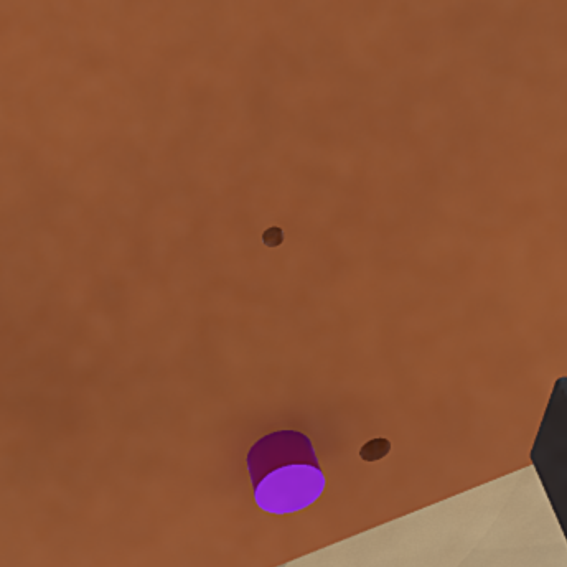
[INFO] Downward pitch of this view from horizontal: 53°
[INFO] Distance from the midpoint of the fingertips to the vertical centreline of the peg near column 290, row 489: 0.049 m
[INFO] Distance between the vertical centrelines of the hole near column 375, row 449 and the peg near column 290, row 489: 0.025 m
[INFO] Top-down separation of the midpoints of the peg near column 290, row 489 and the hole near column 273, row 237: 0.060 m
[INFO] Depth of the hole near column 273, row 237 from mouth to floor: 0.004 m
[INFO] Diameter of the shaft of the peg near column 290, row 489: 0.016 m
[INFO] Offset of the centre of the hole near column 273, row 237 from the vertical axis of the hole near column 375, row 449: 0.070 m
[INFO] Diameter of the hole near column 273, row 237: 0.004 m
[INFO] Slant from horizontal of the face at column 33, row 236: 0°
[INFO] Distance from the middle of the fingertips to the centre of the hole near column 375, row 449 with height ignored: 0.063 m
